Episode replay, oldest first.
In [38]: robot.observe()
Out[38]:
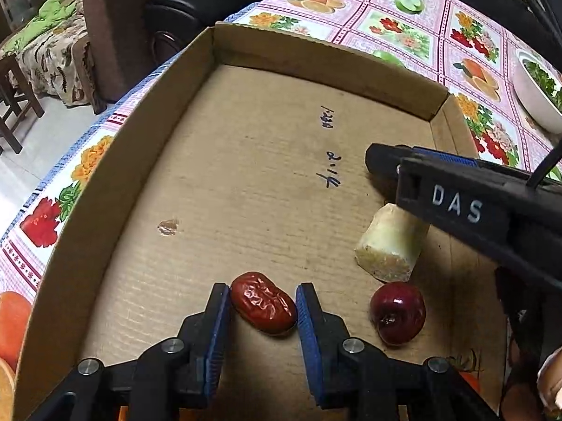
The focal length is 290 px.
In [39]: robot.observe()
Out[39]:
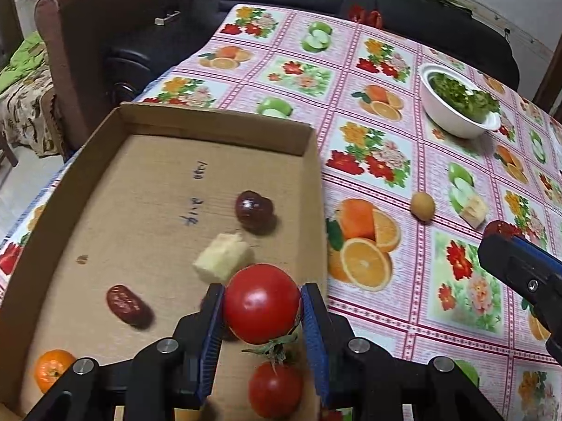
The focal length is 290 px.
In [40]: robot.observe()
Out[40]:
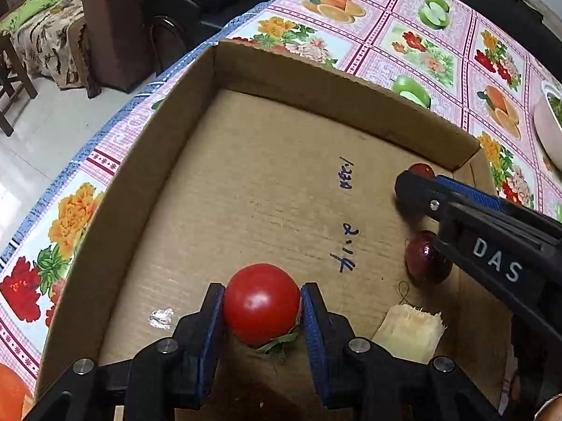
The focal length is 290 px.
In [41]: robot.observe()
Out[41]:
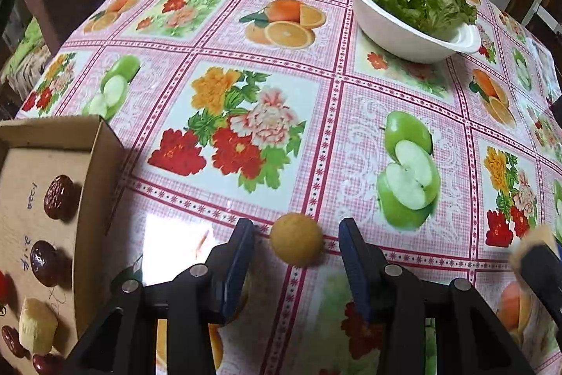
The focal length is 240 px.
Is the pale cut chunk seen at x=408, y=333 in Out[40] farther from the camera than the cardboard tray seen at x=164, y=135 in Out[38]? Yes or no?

No.

